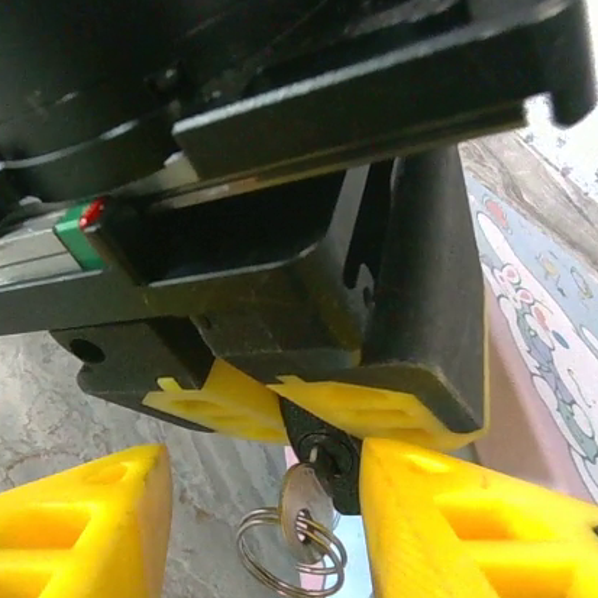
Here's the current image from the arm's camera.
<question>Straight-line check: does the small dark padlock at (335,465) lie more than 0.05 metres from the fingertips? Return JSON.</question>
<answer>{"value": false}</answer>
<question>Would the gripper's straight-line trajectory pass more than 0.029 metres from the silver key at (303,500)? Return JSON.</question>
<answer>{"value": false}</answer>
